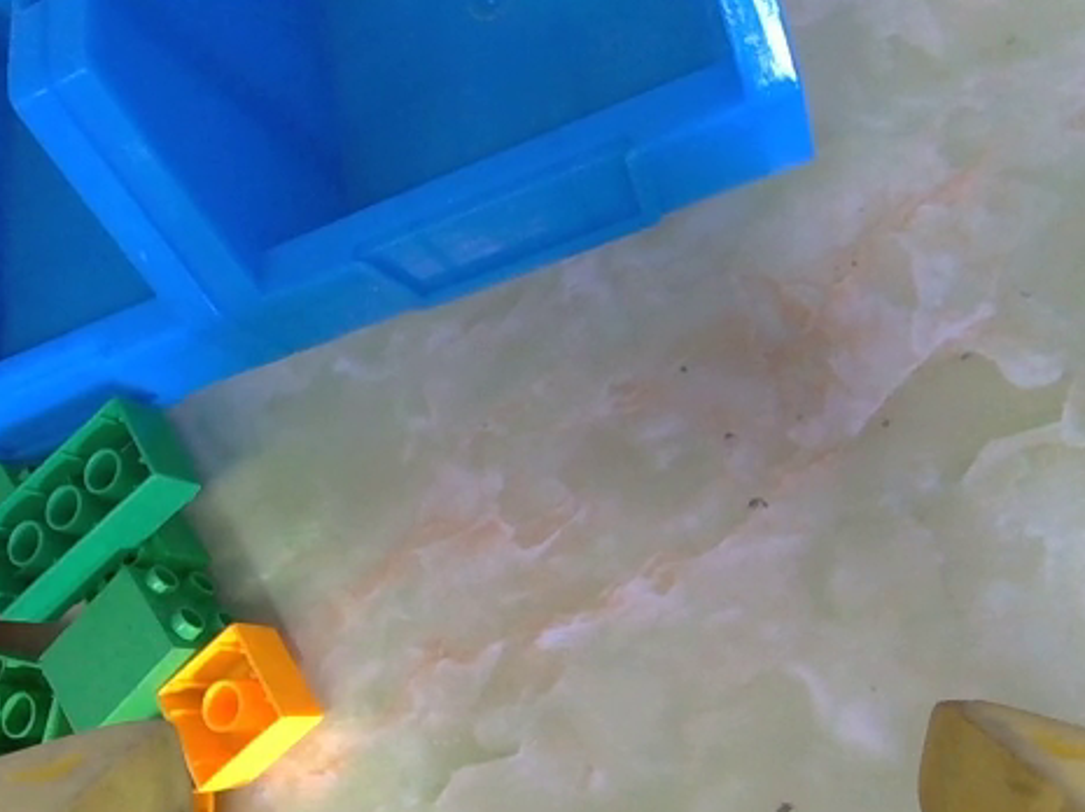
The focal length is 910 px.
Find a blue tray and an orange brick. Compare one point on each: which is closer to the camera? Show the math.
Blue tray: pixel (339, 82), depth ≈ 31.9 cm
Orange brick: pixel (241, 703), depth ≈ 24.3 cm
Comparison: 24.3 < 31.9
Closer to the camera: orange brick
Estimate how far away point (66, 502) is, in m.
0.262
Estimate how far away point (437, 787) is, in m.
0.239
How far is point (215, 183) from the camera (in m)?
0.232
